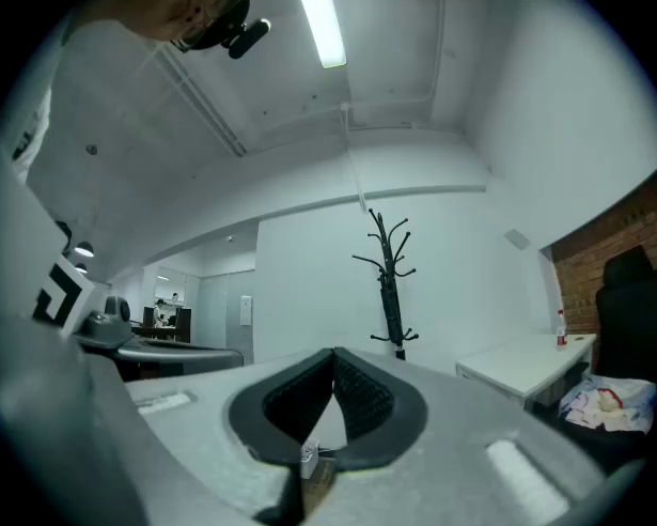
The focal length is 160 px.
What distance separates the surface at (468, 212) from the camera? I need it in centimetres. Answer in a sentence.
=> Along the camera's viewing axis, the surface at (468, 212) is 118.9 centimetres out.
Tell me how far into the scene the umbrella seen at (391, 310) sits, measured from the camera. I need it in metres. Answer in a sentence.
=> The depth of the umbrella seen at (391, 310) is 0.756 metres.
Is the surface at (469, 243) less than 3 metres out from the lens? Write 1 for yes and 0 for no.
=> 1
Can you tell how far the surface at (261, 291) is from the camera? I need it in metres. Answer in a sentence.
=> Relative to the camera, the surface at (261, 291) sits at a depth of 1.407 metres.
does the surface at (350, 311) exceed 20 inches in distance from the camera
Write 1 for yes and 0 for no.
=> 1
